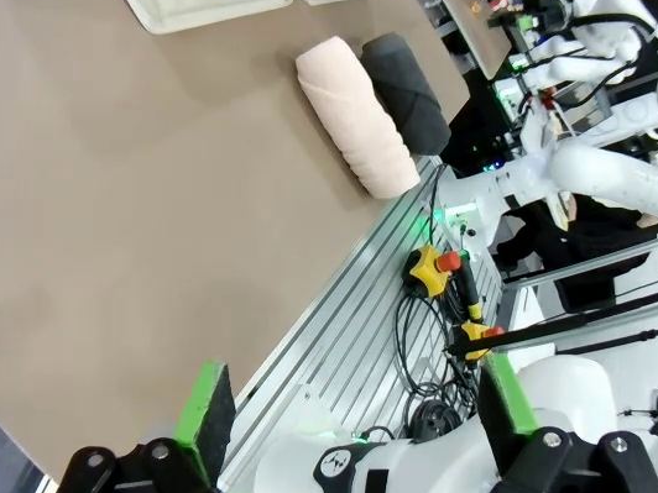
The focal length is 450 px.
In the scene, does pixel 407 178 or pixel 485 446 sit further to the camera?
pixel 407 178

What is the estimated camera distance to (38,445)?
0.750 feet

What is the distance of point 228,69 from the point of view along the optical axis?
456mm

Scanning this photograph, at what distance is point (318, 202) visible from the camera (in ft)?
1.671

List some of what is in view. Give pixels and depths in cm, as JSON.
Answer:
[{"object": "towels", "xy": [356, 115], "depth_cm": 52.1}]

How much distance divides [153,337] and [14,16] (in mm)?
297

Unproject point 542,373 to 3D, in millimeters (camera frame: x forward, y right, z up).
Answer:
(360, 190, -115)

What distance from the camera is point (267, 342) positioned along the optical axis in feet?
1.315

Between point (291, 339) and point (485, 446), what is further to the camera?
point (291, 339)

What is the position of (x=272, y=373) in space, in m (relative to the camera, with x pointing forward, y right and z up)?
(0.567, -0.074, -0.166)

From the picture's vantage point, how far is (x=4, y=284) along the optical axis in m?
0.242

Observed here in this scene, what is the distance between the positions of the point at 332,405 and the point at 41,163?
0.502 meters

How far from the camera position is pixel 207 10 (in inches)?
16.34

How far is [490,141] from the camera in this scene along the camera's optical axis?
195.1 centimetres

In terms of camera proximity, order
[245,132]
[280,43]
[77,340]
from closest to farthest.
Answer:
[77,340] → [245,132] → [280,43]

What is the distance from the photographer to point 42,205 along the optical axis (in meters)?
0.277

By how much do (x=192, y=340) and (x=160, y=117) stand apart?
198mm

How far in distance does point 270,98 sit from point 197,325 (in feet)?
0.913
